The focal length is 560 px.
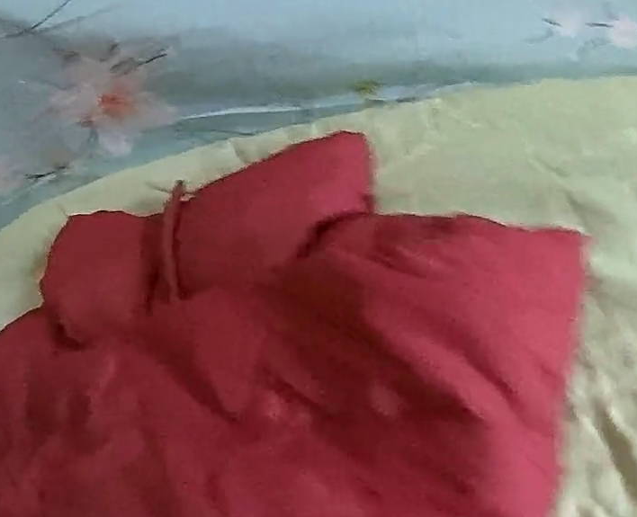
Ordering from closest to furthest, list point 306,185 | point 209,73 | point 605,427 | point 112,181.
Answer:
point 605,427 → point 306,185 → point 209,73 → point 112,181

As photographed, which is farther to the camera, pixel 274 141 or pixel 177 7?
pixel 274 141

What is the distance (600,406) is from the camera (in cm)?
19.7

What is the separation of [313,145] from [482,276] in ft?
0.54

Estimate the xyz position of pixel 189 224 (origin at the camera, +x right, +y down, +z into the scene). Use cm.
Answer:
(-7.7, -2.2, 32.8)

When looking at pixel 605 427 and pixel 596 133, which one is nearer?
pixel 605 427

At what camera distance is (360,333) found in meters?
0.18

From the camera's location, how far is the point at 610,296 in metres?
0.23

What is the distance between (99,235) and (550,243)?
0.956 ft

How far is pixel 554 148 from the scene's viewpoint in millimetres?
319

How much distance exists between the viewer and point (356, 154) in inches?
12.83

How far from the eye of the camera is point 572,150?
12.34 inches

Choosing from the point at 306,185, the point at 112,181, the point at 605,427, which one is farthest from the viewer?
the point at 112,181

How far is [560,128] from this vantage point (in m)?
0.32

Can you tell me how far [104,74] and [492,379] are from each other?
35.2 centimetres

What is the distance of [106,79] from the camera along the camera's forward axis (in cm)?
38.2

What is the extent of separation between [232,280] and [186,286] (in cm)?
3.2

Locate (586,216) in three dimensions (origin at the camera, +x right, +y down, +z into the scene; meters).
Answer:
(0.140, -0.028, 0.270)

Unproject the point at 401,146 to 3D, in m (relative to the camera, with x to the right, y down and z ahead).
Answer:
(0.054, -0.076, 0.361)

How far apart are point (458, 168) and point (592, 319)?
0.463 feet

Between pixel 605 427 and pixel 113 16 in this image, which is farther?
pixel 113 16

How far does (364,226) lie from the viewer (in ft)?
0.97

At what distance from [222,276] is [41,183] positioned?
0.855 ft
